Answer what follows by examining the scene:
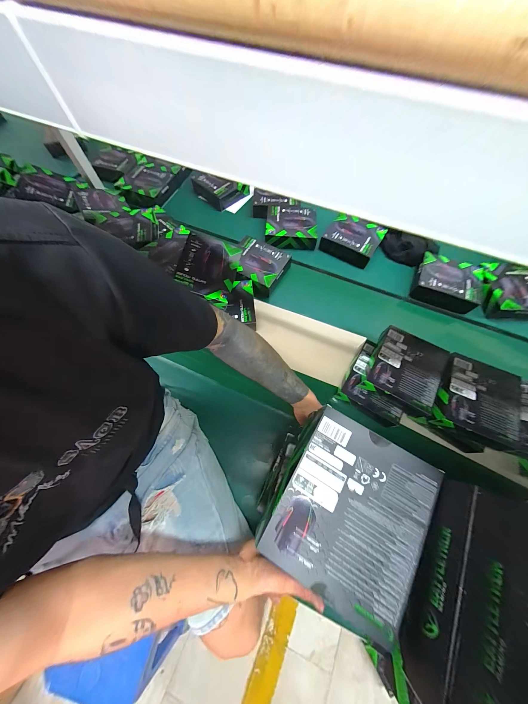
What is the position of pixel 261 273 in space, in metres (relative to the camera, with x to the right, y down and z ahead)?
(-0.008, -0.252, 0.721)

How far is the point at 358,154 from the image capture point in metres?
0.084

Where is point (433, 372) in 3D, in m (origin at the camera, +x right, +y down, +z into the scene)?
(0.410, 0.050, 0.545)

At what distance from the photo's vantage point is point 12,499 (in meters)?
0.202

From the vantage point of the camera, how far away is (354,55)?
66 mm

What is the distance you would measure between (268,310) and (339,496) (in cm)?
54.6

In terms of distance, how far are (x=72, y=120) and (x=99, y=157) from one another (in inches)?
47.57

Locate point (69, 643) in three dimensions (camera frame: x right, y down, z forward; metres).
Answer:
(-0.208, 0.313, 0.242)

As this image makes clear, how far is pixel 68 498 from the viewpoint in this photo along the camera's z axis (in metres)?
0.272

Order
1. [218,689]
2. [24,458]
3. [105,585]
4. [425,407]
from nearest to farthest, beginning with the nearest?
[24,458], [105,585], [425,407], [218,689]

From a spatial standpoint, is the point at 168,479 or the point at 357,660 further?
the point at 357,660

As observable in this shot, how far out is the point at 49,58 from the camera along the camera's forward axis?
0.326 ft

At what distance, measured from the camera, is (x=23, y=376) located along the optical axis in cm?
14.9

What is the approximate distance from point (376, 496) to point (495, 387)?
49.5 cm

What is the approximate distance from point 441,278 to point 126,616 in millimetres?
993

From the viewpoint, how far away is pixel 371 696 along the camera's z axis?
858mm

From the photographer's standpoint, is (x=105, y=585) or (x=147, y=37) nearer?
(x=147, y=37)

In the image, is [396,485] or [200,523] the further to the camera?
[200,523]

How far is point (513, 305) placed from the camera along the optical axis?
26.01 inches

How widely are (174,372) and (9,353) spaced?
50.9cm

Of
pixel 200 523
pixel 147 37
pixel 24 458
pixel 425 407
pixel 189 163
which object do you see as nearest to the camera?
pixel 147 37

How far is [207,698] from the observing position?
0.882 meters

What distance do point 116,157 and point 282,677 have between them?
2.236 m
